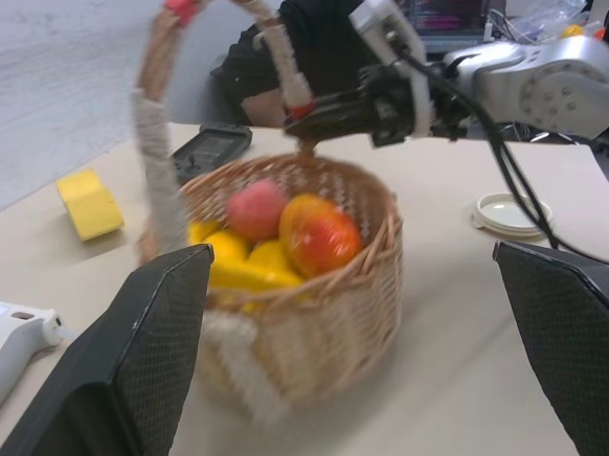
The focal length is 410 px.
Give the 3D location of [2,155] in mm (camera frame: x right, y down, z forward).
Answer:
(-462, -112, 625)

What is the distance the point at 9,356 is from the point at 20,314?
0.156 ft

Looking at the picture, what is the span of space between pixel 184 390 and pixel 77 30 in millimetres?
816

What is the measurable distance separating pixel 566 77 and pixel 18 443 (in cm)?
33.3

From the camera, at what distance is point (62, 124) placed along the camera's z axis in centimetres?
70.7

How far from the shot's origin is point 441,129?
1.060 feet

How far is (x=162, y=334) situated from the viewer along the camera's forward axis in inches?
2.79

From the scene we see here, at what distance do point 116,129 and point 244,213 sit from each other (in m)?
0.573

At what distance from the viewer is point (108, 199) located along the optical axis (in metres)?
0.572

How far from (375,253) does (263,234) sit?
135mm

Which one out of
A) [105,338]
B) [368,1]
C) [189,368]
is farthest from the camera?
[368,1]

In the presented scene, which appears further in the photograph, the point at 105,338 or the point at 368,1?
the point at 368,1

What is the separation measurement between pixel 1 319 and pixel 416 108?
392 mm

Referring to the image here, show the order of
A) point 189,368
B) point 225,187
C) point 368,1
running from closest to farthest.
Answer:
1. point 189,368
2. point 368,1
3. point 225,187

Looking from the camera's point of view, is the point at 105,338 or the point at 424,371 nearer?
the point at 105,338

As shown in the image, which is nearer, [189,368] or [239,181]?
[189,368]

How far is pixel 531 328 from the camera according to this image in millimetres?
88

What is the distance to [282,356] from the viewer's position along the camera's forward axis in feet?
0.753

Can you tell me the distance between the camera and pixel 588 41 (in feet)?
0.920

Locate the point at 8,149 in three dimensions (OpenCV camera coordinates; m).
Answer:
(-0.458, -0.123, 0.632)

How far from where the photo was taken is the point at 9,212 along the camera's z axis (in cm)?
61.3

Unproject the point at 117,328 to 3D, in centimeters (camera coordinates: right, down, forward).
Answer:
(-2.9, 1.6, 6.4)

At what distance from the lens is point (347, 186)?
0.355 meters
